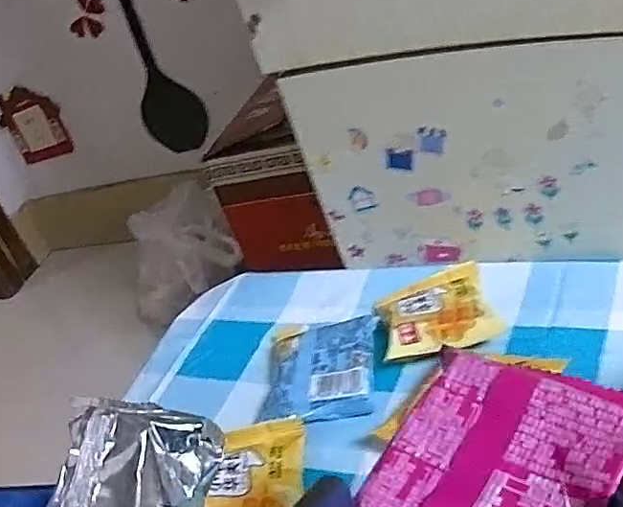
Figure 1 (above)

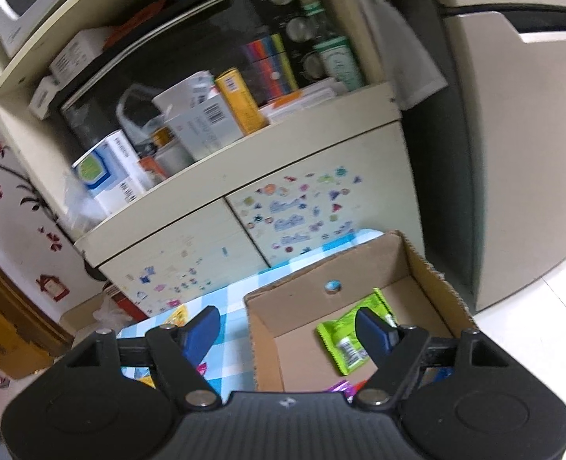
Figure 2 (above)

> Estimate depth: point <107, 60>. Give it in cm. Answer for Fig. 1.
111.4
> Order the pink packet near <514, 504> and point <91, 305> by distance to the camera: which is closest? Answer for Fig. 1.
pink packet near <514, 504>
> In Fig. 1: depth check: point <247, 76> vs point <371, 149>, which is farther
point <247, 76>
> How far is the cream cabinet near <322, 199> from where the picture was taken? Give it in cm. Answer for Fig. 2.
42.1
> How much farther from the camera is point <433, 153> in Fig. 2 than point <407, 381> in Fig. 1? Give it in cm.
6.7
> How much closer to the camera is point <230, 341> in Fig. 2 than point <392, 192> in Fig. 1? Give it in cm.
6.1
